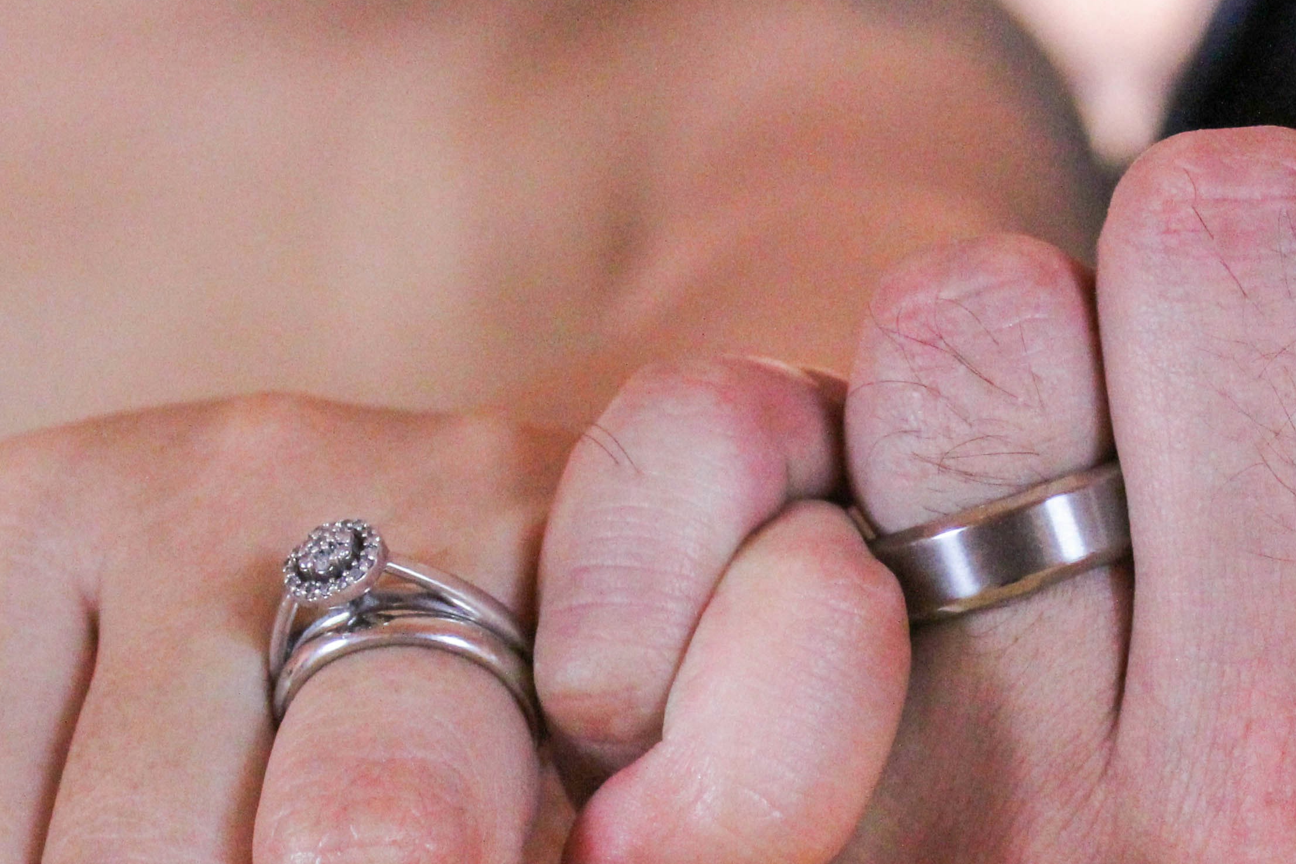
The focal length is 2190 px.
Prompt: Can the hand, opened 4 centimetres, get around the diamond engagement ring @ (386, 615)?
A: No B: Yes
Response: B

